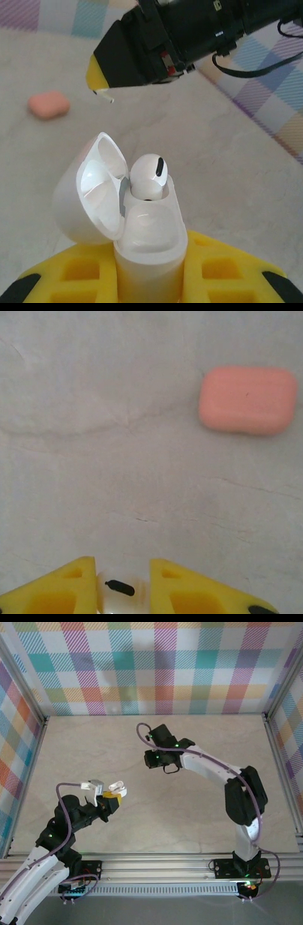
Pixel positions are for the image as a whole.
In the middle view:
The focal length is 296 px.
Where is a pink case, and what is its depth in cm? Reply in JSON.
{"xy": [247, 399], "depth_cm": 19.0}
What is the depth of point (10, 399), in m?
0.266
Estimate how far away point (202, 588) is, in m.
0.070
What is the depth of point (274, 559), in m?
0.192
